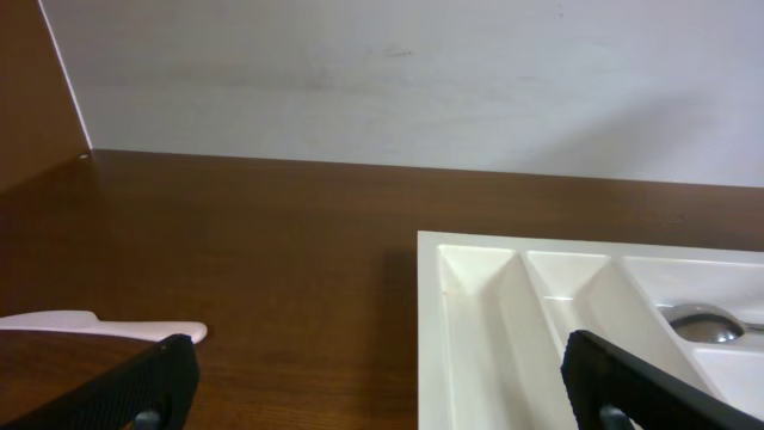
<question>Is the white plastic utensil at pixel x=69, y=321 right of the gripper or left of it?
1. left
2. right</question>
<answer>1</answer>
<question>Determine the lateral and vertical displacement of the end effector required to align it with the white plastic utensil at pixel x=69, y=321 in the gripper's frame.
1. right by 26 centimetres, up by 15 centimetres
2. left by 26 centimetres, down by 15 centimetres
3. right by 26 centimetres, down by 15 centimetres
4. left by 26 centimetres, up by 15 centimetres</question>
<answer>2</answer>
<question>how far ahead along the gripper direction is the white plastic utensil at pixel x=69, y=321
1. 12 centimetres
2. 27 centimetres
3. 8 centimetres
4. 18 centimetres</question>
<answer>4</answer>
